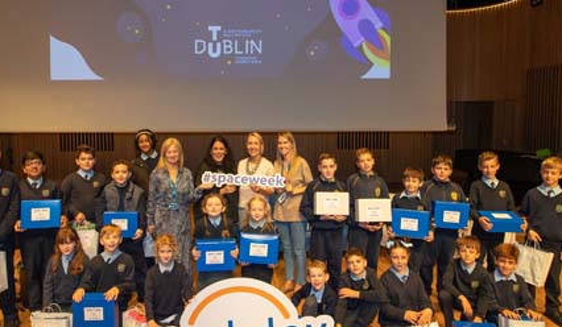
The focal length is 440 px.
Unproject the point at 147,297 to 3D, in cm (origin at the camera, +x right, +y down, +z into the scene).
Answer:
(-98, 98, 319)

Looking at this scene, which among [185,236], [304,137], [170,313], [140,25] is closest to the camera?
[170,313]

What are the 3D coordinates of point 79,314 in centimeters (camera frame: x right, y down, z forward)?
(-145, 109, 312)

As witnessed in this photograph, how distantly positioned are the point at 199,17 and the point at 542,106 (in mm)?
8194

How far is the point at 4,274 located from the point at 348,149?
971 cm

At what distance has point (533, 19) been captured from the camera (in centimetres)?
979

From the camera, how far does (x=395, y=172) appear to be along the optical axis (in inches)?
483

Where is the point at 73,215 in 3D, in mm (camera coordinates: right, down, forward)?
(-1882, 471, 3875)

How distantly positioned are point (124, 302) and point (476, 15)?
10770 mm

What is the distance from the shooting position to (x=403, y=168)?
12408 millimetres

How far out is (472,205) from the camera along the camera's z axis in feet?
13.6

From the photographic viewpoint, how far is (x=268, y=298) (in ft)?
10.0

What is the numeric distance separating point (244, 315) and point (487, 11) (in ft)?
34.6

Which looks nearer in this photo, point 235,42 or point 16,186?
point 16,186

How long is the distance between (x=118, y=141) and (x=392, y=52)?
335 inches

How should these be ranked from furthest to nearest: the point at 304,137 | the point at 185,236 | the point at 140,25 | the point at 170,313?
the point at 304,137 → the point at 140,25 → the point at 185,236 → the point at 170,313

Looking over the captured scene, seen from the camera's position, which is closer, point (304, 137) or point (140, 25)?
point (140, 25)

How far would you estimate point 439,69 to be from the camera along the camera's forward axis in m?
5.13

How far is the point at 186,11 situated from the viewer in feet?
15.6

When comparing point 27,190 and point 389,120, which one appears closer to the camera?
point 27,190

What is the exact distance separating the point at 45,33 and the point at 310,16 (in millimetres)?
2979

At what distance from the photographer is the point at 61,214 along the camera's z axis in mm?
3708

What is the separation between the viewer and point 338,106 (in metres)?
5.06
